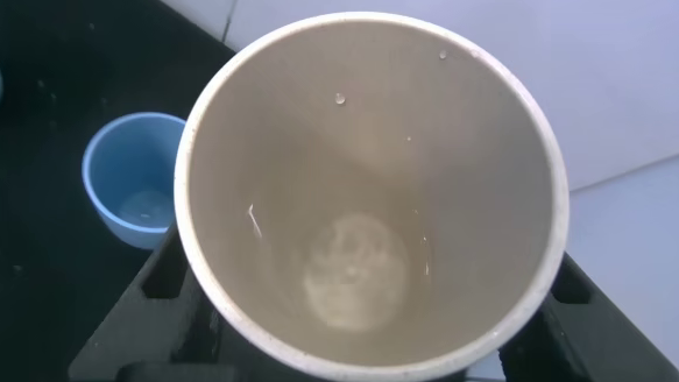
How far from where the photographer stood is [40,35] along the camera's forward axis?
31.9 centimetres

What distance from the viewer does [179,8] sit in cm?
39.7

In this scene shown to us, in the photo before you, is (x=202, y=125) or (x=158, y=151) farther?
(x=158, y=151)

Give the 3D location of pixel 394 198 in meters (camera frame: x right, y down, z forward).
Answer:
(0.019, 0.003, 0.133)

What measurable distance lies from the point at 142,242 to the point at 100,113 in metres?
0.148

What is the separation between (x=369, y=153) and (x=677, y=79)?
31.9 cm

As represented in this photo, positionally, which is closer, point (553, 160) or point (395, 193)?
point (553, 160)

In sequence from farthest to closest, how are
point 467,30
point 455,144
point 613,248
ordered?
point 613,248 > point 467,30 > point 455,144

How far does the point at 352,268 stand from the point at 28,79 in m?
0.332

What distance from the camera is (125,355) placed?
0.207 ft

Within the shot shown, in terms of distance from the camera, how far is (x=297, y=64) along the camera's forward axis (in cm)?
9.4

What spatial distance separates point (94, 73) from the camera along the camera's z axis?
32.9 centimetres

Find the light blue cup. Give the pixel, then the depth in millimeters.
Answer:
[135,196], 302 millimeters

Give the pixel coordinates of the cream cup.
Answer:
(369, 196)

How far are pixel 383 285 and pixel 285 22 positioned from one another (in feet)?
1.047

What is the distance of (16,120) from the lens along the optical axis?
0.287 meters

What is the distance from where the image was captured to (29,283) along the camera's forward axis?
25.5cm

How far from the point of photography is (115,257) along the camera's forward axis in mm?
285

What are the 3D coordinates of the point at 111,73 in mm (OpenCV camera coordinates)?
(-208, -107, 336)
